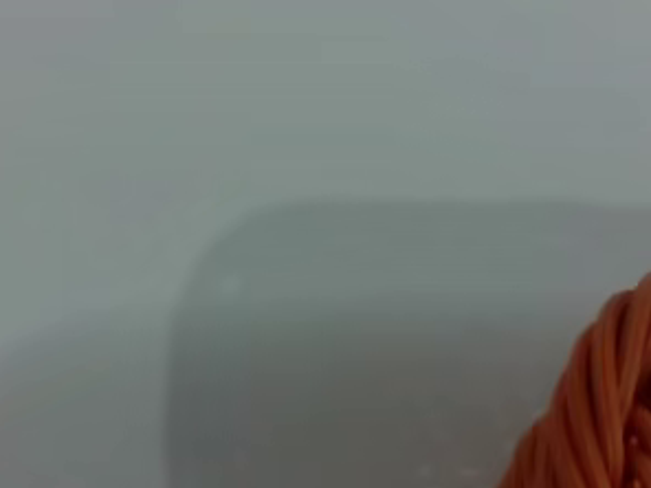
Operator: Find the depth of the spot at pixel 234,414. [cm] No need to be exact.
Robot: Maybe 26 cm.
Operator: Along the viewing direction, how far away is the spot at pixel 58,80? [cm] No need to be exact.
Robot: 27 cm or so.
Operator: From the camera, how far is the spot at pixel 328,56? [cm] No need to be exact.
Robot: The camera is 30 cm from the spot at pixel 328,56.
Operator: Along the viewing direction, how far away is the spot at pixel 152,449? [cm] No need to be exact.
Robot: Approximately 25 cm.
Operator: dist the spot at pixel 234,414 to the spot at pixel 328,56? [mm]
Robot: Estimated: 84 mm.
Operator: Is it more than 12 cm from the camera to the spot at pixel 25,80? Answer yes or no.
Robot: yes
